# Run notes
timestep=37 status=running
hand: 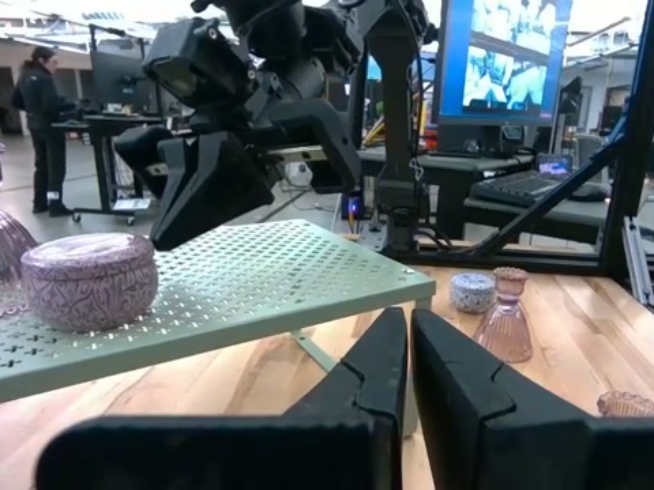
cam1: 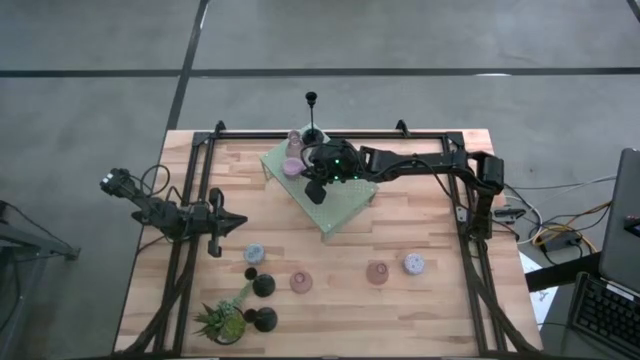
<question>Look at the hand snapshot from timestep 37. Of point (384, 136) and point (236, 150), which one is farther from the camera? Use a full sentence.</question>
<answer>Comparing how far point (236, 150) and point (384, 136) are from the camera, the farther is point (384, 136).</answer>
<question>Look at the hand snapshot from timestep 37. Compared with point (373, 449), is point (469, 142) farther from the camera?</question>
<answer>Yes.</answer>
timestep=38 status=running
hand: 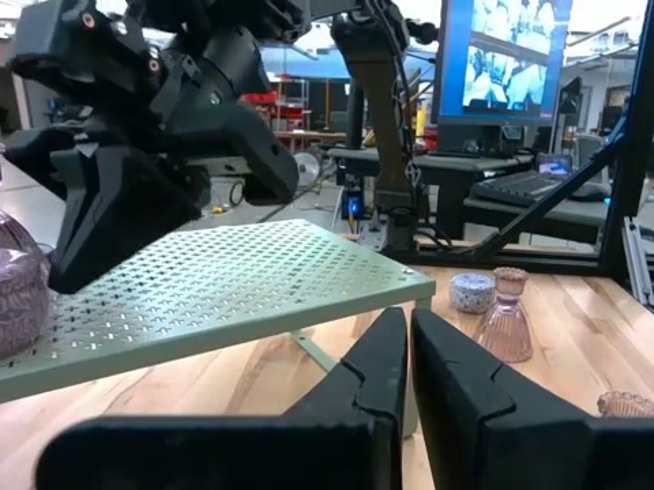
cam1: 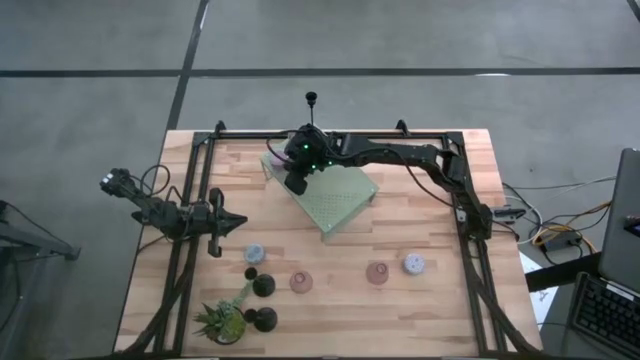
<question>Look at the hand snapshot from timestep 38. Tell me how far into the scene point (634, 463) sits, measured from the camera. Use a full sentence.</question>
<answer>Point (634, 463) sits 3 cm from the camera.</answer>
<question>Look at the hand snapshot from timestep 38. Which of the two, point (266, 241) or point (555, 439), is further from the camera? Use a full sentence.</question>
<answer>Comparing point (555, 439) and point (266, 241), the more distant object is point (266, 241).</answer>
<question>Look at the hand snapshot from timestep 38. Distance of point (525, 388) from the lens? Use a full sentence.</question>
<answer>Relative to the camera, point (525, 388) sits at a depth of 6 cm.</answer>
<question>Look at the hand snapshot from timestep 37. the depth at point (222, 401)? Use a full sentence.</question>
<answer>Relative to the camera, point (222, 401) sits at a depth of 40 cm.</answer>
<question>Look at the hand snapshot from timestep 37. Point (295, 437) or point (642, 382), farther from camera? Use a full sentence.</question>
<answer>Given point (295, 437) and point (642, 382), the farther one from the lens is point (642, 382).</answer>
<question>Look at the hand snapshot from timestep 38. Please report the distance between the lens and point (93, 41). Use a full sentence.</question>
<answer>The z-distance from the camera to point (93, 41) is 22 cm.</answer>
